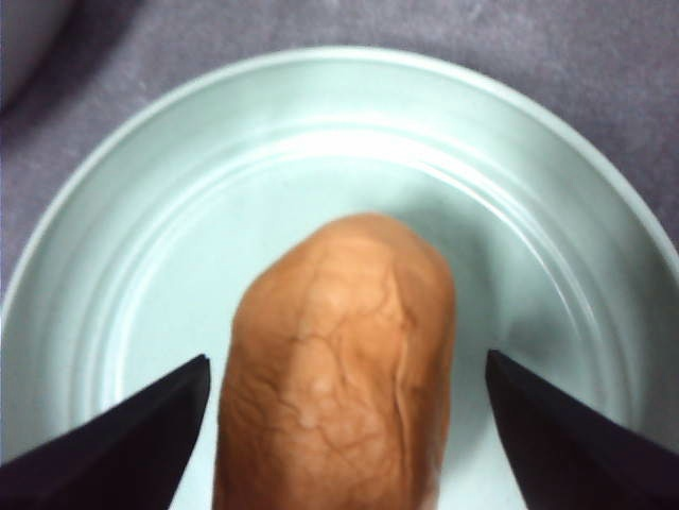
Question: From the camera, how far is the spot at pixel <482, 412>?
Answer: 13.7 cm.

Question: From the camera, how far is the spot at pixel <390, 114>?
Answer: 14.4 cm.

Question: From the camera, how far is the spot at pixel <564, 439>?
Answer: 8.8 cm.

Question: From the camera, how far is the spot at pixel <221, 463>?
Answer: 10.0 cm.

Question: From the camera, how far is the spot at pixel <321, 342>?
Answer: 9.5 cm.

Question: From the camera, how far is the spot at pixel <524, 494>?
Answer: 10.6 cm.

